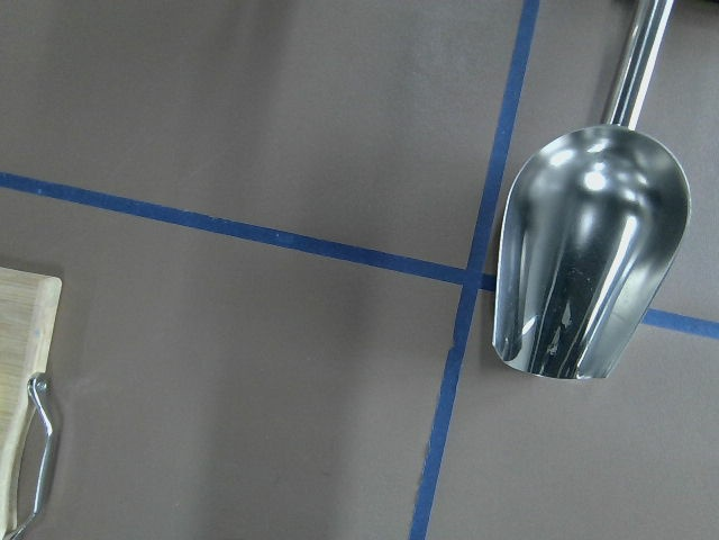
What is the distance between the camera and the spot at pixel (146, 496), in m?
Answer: 0.333 m
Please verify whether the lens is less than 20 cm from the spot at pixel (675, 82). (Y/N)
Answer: N
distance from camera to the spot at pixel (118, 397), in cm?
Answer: 33.6 cm
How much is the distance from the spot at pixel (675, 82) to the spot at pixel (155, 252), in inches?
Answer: 13.7 in
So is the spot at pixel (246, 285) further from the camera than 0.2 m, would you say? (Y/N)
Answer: Y
